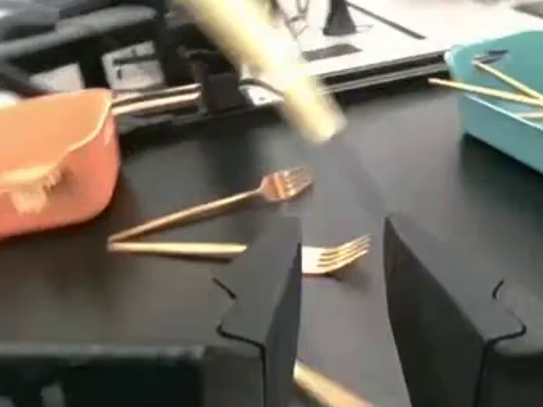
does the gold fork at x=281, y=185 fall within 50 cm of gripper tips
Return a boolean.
true
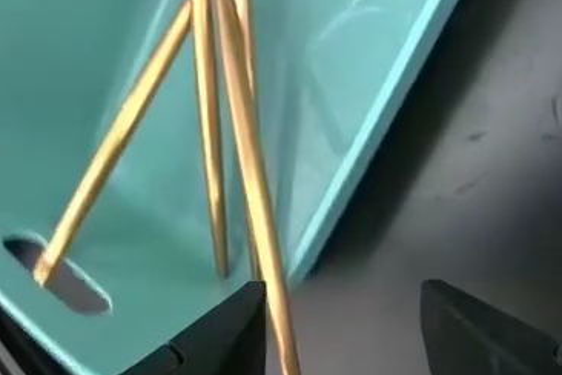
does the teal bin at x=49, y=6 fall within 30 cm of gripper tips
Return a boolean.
true
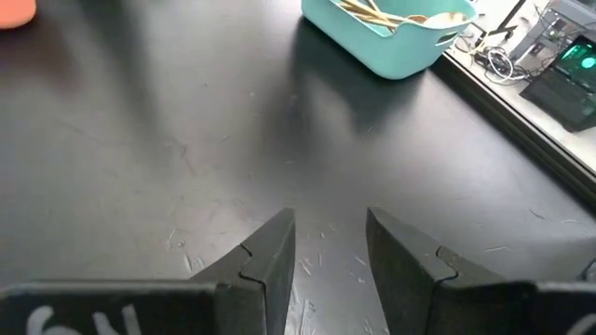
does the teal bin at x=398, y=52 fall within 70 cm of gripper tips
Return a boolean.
true
